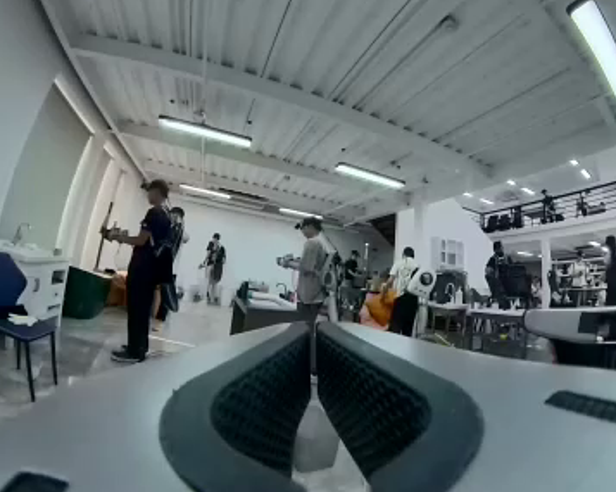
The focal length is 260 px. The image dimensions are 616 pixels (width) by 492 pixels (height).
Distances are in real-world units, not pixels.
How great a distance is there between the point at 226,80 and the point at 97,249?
3.995 m

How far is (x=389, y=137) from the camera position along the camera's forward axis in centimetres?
266.9

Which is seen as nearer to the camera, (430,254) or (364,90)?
(364,90)

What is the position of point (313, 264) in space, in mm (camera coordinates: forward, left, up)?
(2726, -53, -200)

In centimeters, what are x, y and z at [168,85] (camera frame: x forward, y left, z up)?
(236.8, 160.9, 176.0)

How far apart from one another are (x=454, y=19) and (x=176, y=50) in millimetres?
2373

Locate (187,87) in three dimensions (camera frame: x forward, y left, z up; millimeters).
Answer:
(2393, 1371, 1726)

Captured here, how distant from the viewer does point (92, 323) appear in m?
2.656

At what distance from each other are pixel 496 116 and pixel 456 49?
3.726 ft

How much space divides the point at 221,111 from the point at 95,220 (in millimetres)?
3026

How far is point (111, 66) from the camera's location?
2.007 meters

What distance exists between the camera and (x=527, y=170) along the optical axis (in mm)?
2894

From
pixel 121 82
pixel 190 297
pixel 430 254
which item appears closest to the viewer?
pixel 121 82

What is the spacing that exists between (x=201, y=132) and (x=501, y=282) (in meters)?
4.605

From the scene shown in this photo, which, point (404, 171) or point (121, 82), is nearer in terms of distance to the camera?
point (121, 82)

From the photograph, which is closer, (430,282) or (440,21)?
(440,21)

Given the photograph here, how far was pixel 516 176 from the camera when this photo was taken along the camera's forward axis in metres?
3.036

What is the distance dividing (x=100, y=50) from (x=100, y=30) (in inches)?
8.44

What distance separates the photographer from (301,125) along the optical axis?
300.5cm

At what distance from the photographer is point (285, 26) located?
1549 mm

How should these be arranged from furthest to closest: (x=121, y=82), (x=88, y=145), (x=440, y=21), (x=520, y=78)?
(x=88, y=145) → (x=121, y=82) → (x=520, y=78) → (x=440, y=21)

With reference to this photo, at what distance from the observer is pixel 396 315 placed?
3380 mm

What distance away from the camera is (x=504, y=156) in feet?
9.807
